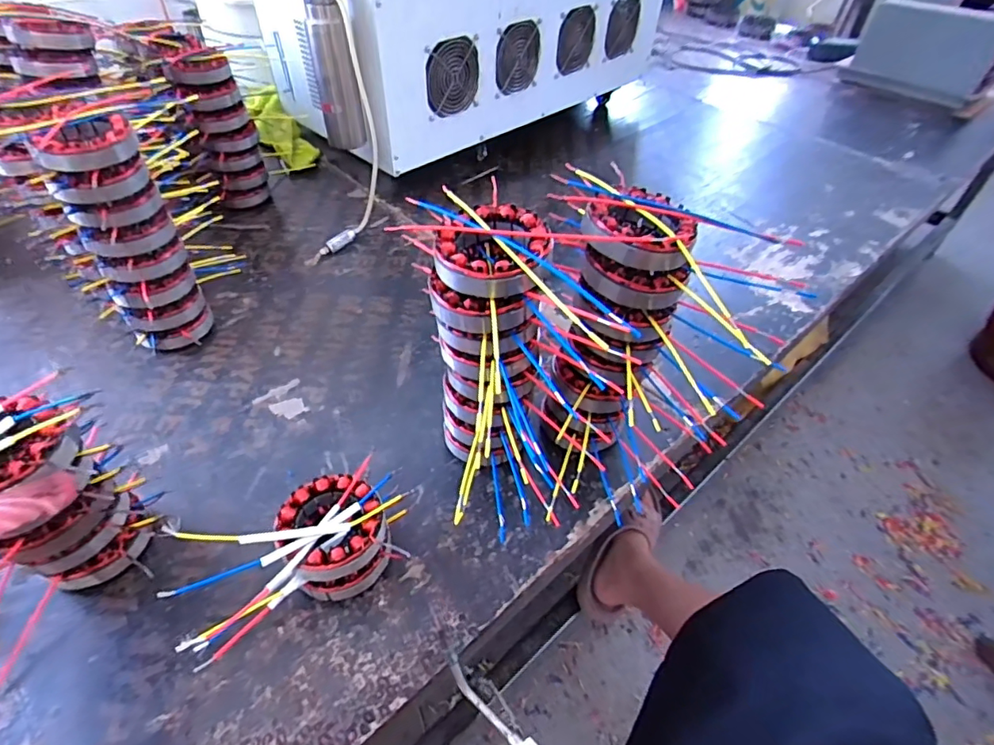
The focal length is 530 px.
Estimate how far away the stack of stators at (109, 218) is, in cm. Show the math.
Opposite edges: (72, 121), (181, 350)
True size ≈ 27.5 cm
Size in pixels = √((181 − 72)² + (350 − 121)²) = 254 px
Depth = focal length × true size ÷ size in pixels = 530 × 27.5 ÷ 254 = 57.4 cm
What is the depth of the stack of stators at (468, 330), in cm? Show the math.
Opposite edges: (498, 203), (463, 462)
True size ≈ 23.0 cm
Size in pixels = √((498 − 463)² + (462 − 203)²) = 261 px
Depth = focal length × true size ÷ size in pixels = 530 × 23.0 ÷ 261 = 46.7 cm
